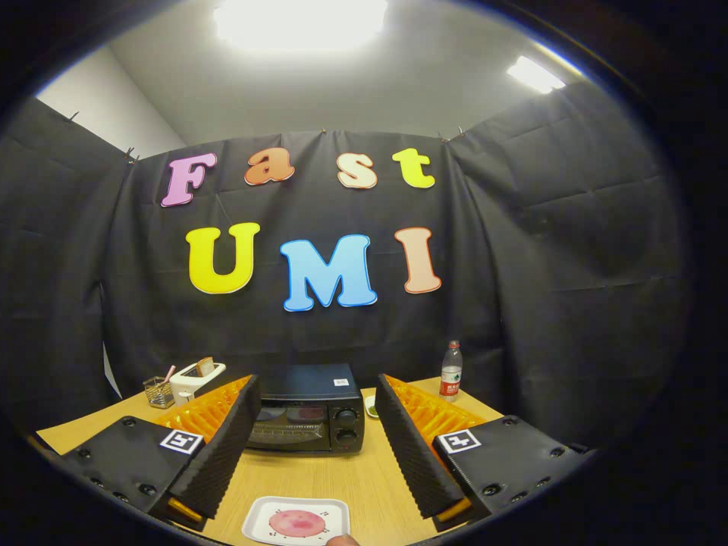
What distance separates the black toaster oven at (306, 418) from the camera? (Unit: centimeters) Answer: 36.7
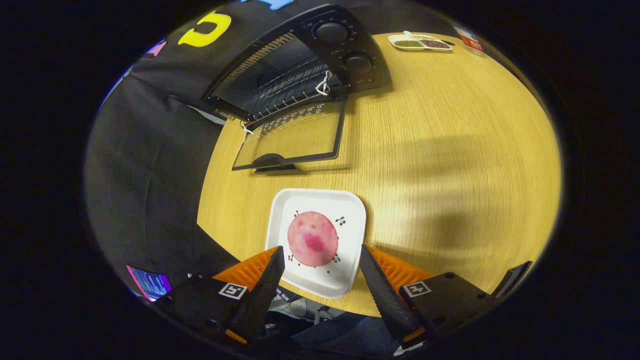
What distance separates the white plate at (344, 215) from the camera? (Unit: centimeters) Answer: 20.0
